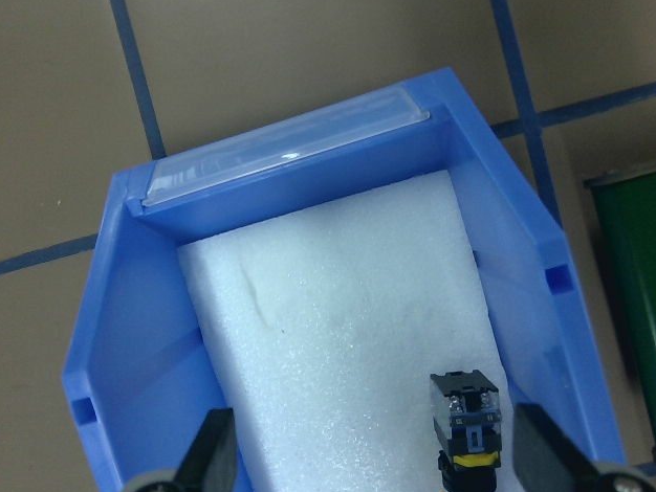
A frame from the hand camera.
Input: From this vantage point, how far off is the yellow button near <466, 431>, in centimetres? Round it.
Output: 25 cm.
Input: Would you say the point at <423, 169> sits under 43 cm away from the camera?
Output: Yes
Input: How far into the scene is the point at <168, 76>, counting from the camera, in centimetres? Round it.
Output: The depth is 32 cm.
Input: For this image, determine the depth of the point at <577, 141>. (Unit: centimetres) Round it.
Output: 31 cm, roughly.
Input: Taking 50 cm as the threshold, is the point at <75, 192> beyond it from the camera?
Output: No
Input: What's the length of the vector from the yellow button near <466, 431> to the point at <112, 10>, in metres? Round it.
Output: That's roughly 0.34 m.
